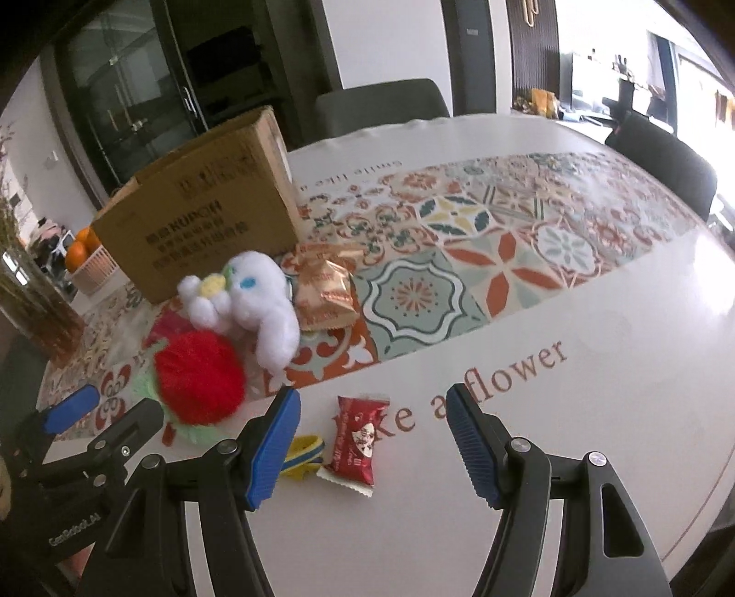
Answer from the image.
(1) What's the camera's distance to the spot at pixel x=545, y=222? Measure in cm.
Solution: 27.6 centimetres
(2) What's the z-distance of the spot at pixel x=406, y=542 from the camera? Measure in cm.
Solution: 12.9 centimetres
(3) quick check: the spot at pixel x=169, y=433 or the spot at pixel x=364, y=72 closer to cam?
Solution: the spot at pixel x=169, y=433
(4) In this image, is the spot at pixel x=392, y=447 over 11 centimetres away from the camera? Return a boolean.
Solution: true
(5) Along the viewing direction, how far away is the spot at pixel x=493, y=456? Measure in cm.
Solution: 7.0 centimetres
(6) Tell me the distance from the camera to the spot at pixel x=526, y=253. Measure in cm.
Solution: 25.0 centimetres
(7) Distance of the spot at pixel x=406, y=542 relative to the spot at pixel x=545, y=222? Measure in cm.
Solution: 34.1 centimetres
